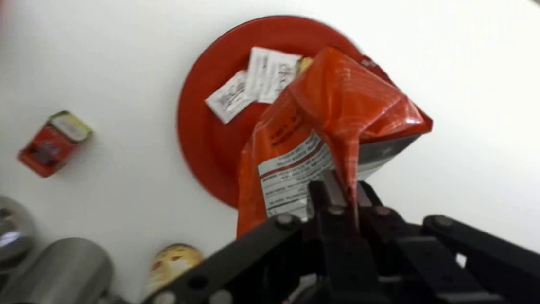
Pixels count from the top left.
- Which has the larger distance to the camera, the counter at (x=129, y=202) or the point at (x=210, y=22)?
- The counter at (x=129, y=202)
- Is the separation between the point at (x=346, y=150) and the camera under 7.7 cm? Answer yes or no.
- No
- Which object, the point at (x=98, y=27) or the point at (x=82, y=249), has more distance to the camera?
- The point at (x=82, y=249)
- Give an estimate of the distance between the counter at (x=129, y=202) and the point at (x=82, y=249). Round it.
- 9 cm
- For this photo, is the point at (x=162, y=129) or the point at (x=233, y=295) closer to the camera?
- The point at (x=233, y=295)
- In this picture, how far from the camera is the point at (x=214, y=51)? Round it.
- 43 cm
